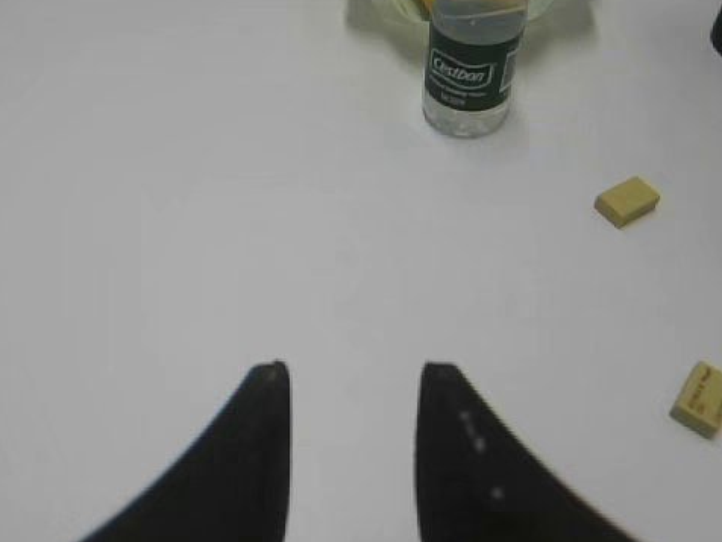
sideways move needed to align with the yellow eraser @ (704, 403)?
175 mm right
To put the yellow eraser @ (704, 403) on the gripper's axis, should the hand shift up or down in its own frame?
down
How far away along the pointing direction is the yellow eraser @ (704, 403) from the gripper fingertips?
209 mm
